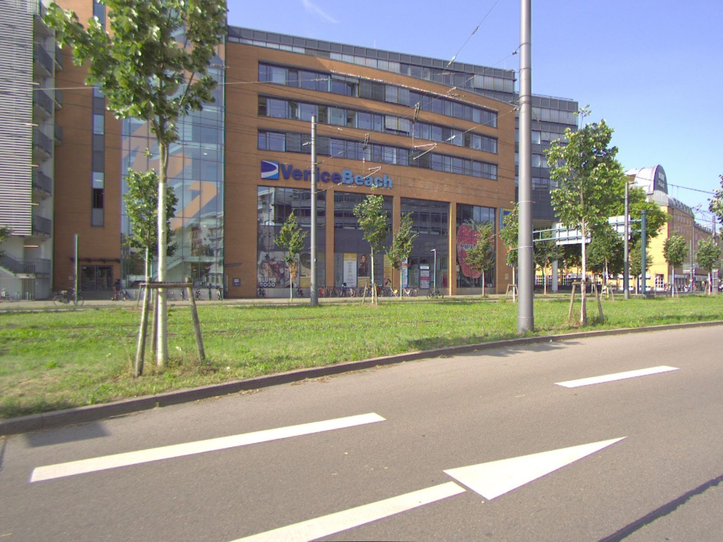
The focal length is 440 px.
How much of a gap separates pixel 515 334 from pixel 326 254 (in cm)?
3618

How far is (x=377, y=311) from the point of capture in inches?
750

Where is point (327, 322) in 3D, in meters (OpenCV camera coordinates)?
(-1.09, 1.59, 14.37)

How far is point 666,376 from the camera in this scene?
639 cm

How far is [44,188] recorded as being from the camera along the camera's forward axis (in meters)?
35.5

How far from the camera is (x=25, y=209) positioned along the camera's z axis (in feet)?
106

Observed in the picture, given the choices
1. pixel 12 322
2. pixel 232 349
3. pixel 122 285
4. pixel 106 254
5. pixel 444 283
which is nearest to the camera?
pixel 232 349

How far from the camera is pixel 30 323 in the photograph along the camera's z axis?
13.7m

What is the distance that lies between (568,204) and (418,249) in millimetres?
36326

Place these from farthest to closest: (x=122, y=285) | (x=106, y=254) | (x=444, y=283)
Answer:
(x=444, y=283), (x=106, y=254), (x=122, y=285)

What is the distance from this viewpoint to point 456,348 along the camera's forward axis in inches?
330

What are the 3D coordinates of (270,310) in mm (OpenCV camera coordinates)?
(-3877, 1602, 18985)

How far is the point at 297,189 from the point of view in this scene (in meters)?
44.4

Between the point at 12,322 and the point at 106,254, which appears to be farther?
the point at 106,254

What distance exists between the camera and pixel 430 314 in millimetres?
17446

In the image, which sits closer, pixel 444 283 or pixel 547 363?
pixel 547 363

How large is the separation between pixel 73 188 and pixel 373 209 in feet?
95.8

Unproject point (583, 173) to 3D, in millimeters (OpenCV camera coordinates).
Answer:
(6345, -2680, 12668)

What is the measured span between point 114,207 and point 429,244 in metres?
31.6

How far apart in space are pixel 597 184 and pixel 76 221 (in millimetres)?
40695

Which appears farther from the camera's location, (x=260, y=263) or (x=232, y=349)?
(x=260, y=263)

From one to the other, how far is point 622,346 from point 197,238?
35.0 m

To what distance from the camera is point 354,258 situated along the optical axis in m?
46.5
